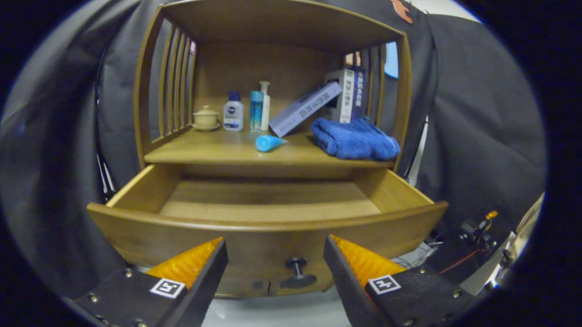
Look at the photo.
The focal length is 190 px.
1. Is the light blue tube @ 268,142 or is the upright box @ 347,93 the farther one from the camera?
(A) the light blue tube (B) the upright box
B
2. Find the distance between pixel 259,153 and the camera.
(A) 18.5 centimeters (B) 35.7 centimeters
B
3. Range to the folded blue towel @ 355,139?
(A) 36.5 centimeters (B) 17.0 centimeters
A
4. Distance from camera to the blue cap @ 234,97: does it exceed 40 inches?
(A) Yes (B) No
B
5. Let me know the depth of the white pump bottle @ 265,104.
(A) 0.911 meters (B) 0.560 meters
B
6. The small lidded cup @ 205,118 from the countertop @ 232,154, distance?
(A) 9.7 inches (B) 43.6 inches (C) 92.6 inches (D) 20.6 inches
A
